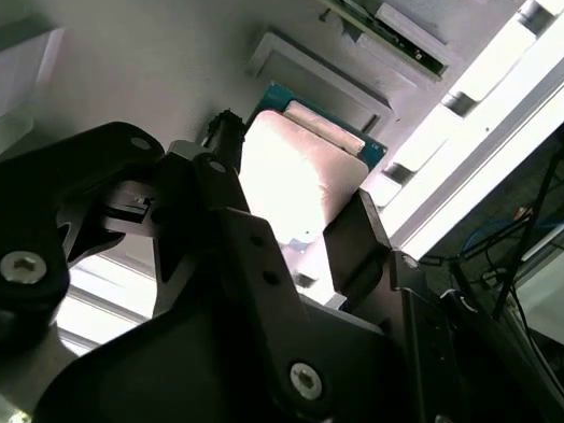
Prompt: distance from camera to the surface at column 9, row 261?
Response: 63 millimeters

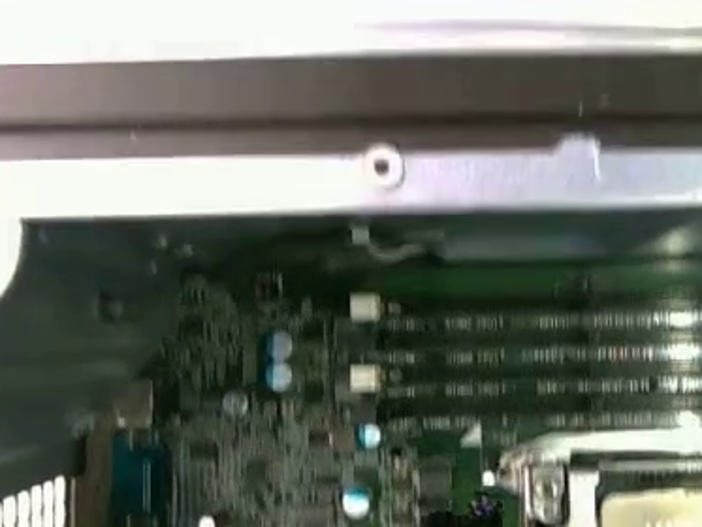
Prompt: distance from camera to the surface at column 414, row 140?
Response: 87 millimeters

